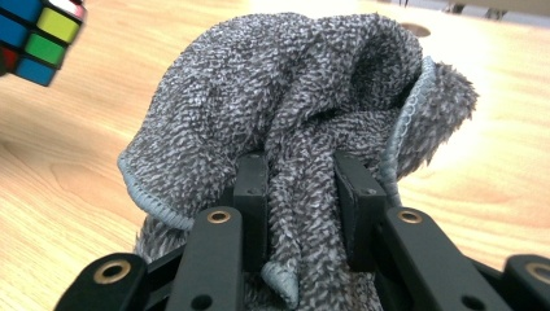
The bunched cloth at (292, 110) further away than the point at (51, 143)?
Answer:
No
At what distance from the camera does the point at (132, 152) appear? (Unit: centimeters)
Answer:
Roughly 9.6 centimeters
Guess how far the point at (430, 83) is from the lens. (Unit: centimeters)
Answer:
Roughly 9.7 centimeters
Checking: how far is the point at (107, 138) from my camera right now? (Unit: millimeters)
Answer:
Roughly 244 millimeters
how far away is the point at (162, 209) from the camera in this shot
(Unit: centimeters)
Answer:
Roughly 8.7 centimeters
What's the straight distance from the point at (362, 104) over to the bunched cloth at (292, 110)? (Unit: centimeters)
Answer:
Roughly 3.5 centimeters
